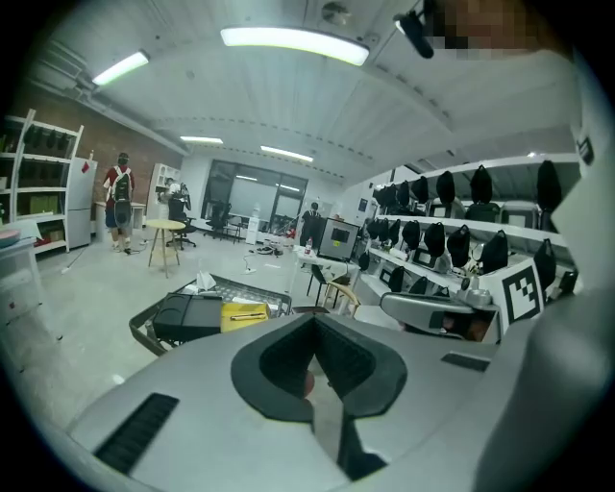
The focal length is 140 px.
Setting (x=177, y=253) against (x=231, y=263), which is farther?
(x=231, y=263)

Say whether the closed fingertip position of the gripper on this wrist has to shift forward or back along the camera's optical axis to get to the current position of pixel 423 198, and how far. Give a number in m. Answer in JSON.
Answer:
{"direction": "forward", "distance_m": 0.921}

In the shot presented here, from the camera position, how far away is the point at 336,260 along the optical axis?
1.736 meters

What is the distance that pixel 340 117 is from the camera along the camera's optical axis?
1.843 meters

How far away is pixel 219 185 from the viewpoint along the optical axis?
418.6 centimetres

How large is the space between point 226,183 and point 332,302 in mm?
4752

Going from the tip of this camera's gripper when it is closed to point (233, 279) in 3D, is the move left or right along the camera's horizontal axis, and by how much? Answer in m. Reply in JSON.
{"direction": "left", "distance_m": 1.204}

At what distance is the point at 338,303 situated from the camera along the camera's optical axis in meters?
2.205

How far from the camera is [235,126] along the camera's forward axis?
232.3cm

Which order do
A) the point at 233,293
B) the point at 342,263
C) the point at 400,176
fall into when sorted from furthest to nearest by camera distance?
the point at 400,176 > the point at 342,263 > the point at 233,293

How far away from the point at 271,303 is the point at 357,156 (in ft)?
10.933

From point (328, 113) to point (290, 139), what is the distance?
1.043 metres

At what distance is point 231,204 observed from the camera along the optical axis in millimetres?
4145

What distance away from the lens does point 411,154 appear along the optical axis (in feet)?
6.918

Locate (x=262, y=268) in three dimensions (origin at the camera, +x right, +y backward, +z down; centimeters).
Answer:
(-94.5, -281.4, 49.7)

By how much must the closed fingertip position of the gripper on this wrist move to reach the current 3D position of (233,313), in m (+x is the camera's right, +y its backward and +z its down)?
(-0.379, -0.503, 0.284)

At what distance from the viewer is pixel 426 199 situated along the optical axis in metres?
1.018

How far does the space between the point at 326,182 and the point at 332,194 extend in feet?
1.572

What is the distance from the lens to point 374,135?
79.49 inches

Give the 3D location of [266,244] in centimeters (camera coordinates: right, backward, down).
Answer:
(-134.2, -439.6, 2.0)

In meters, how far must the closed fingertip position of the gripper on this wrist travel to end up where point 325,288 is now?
2.626

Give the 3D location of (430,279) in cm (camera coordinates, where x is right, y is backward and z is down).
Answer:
(89.5, -88.5, 26.3)

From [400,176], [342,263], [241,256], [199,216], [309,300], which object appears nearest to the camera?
[342,263]

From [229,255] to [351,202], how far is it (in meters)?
4.143

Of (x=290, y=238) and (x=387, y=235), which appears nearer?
(x=387, y=235)

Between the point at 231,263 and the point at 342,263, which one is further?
the point at 231,263

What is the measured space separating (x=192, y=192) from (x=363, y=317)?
5727 millimetres
